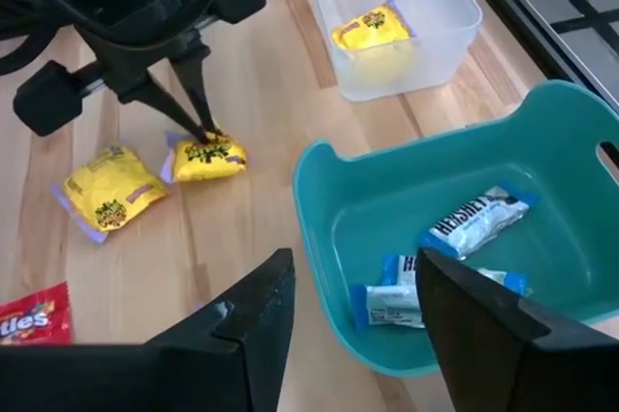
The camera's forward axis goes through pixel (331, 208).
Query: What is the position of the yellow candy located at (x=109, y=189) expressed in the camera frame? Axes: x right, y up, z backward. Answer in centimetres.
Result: [-17.9, 1.4, -30.2]
